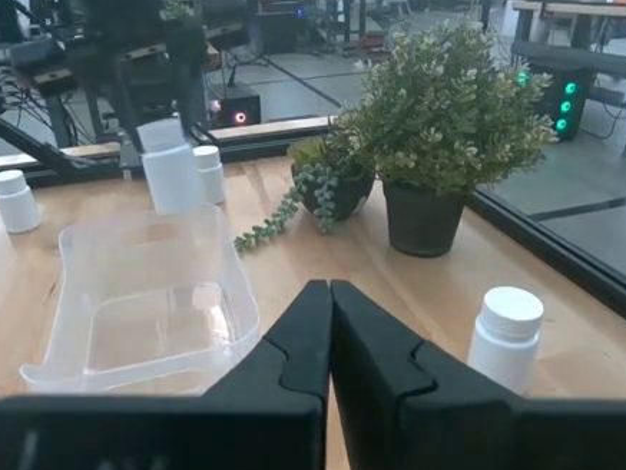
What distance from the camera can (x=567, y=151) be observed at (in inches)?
128.33

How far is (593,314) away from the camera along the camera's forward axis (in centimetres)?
40.2

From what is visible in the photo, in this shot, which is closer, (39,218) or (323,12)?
(39,218)

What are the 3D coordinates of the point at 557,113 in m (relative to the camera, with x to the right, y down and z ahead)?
(1.630, -0.811, 3.166)

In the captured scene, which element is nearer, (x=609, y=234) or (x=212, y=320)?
(x=212, y=320)

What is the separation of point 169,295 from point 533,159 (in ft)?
1.131

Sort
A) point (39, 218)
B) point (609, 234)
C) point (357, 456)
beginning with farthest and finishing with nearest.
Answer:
point (609, 234)
point (39, 218)
point (357, 456)

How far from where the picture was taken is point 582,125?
3.631m

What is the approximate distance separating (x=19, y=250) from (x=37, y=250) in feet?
0.076

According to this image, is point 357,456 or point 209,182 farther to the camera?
point 209,182

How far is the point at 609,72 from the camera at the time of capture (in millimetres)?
3062

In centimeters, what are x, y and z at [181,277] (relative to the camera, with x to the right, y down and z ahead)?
(-13.0, 4.1, 44.3)

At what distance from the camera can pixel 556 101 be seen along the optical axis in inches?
123.20

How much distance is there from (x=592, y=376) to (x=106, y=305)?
39.8cm

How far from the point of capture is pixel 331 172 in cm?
50.9

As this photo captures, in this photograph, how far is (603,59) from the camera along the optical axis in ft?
10.088

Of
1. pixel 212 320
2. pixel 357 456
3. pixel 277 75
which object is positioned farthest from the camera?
pixel 277 75

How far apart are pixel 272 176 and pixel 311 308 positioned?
606 millimetres

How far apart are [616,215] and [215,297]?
259.6 centimetres

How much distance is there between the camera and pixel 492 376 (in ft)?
1.036

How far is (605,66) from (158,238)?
11.493 ft

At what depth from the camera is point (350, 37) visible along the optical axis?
170.22 inches

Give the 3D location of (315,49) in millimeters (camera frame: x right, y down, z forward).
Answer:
(18, -1758, 4330)
